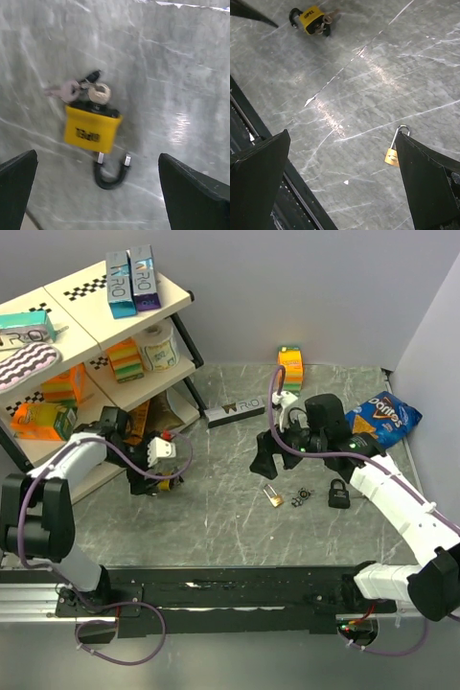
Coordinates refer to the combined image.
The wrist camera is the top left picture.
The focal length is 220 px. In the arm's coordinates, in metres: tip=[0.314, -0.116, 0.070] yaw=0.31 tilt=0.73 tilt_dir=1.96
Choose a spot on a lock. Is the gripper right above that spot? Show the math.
Lock: at (92, 131)
Spot straight below the gripper: (103, 146)
Offset right in the picture ≈ -0.009 m
Offset up in the picture ≈ 0.013 m
Picture right, in the arm's axes = (cos(yaw), sin(yaw)) = (cos(0.31), sin(0.31)) = (0.952, 0.305)
Picture up, in the arm's axes = (-sin(yaw), cos(yaw)) = (-0.305, 0.952)
Move = offset right · picture right + offset up · picture up = -0.009 · (0.952, 0.305) + 0.013 · (-0.305, 0.952) = (-0.013, 0.010) m
Goal = tip + move = (0.314, -0.116) + (-0.013, 0.010) = (0.301, -0.106) m
Distance to move = √((-0.013)² + 0.010²) = 0.016 m
Lined up (within 0.02 m)? 0.016 < 0.02, so yes
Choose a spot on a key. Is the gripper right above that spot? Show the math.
Key: at (98, 93)
Spot straight below the gripper: (103, 146)
Offset right in the picture ≈ -0.005 m
Offset up in the picture ≈ 0.046 m
Picture right, in the arm's axes = (cos(yaw), sin(yaw)) = (cos(0.31), sin(0.31)) = (0.952, 0.305)
Picture up, in the arm's axes = (-sin(yaw), cos(yaw)) = (-0.305, 0.952)
Move = offset right · picture right + offset up · picture up = -0.005 · (0.952, 0.305) + 0.046 · (-0.305, 0.952) = (-0.019, 0.042) m
Goal = tip + move = (0.314, -0.116) + (-0.019, 0.042) = (0.295, -0.074) m
Distance to move = √((-0.019)² + 0.042²) = 0.046 m
Lined up (within 0.02 m)? 0.046 ≥ 0.02, so no
